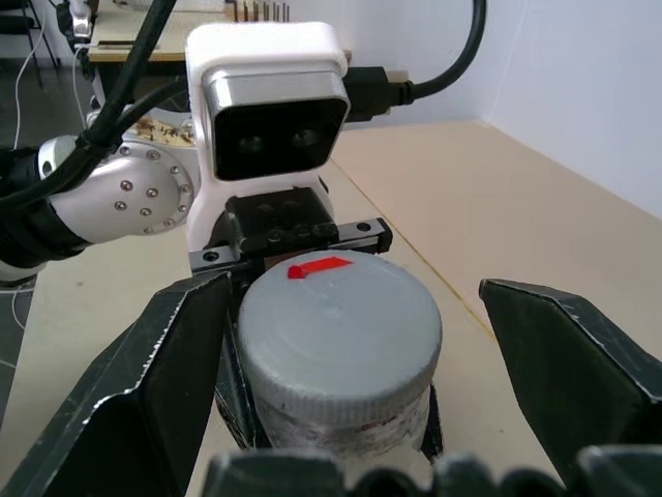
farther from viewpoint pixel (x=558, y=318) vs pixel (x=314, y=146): pixel (x=314, y=146)
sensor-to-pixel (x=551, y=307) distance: 7.5 centimeters
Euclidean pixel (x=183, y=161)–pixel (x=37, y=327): 23.2 centimeters
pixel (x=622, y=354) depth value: 6.3 centimeters
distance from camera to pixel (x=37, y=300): 35.5 centimeters
